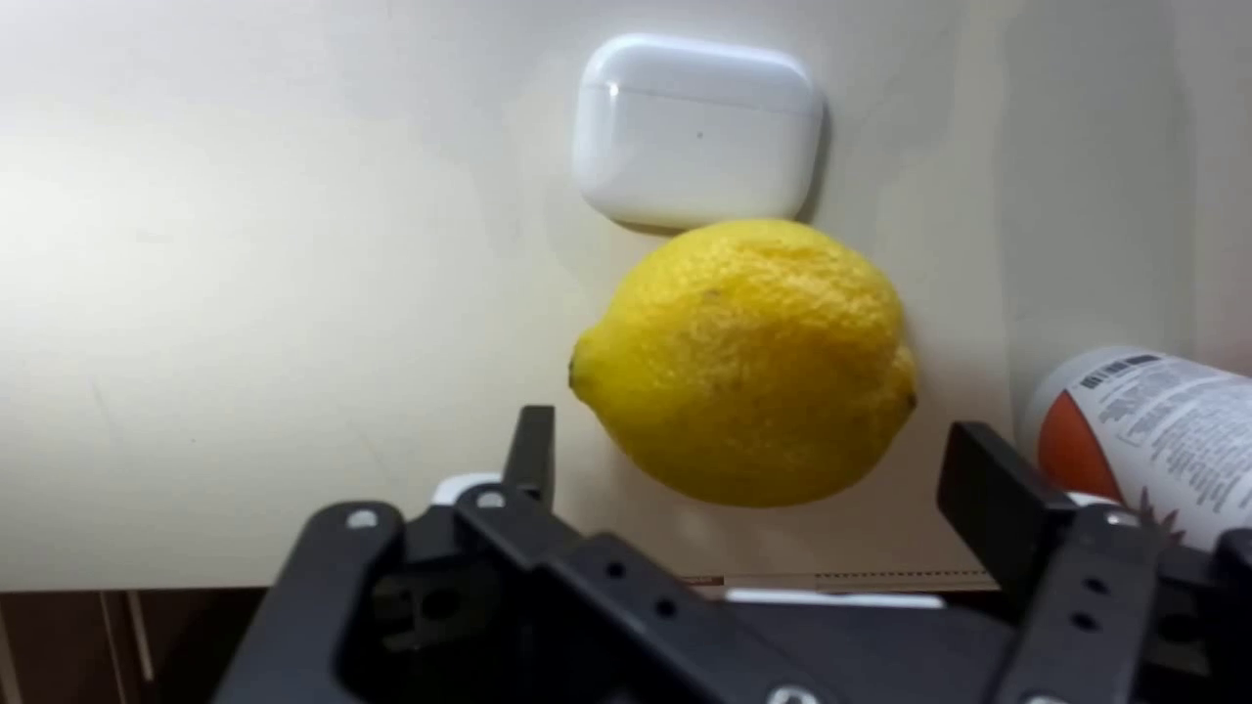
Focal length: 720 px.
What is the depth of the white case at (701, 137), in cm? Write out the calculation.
Actual span ≈ 6.2 cm
Edges: (576, 122), (822, 153)
Apparent span = sqrt((822 - 576)^2 + (153 - 122)^2) = 248 px
Depth = focal length * actual span / apparent span = 720 * 6.2 / 248 = 18.0 cm
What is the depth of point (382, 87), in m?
0.187
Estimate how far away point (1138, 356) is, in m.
0.185
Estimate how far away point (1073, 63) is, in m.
0.185
